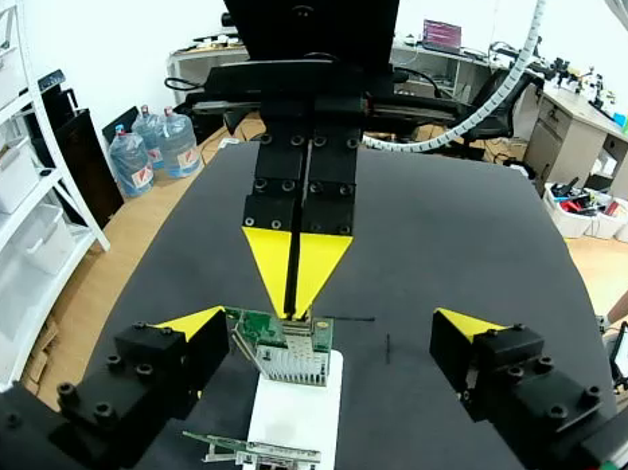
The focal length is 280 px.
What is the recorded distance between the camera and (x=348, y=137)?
0.388 ft

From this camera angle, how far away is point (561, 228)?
49.62 inches

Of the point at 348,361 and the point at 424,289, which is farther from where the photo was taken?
the point at 424,289

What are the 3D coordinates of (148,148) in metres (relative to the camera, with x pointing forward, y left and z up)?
(1.690, 1.182, 0.583)

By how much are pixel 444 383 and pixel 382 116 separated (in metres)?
0.264

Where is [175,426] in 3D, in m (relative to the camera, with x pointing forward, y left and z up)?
(0.212, 0.141, -0.197)

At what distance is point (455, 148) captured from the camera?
72.15 inches

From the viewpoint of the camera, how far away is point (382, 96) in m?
0.117

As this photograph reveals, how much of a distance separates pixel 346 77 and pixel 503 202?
46.6 cm

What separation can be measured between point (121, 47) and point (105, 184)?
113.2 centimetres

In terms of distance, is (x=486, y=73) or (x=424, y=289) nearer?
(x=424, y=289)

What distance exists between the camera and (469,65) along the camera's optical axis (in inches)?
73.85

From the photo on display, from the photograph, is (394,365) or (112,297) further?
(112,297)

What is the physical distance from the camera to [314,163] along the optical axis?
0.385 feet

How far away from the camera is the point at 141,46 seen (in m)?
1.648

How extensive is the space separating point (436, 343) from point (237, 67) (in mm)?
152

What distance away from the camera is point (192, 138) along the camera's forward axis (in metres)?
1.740
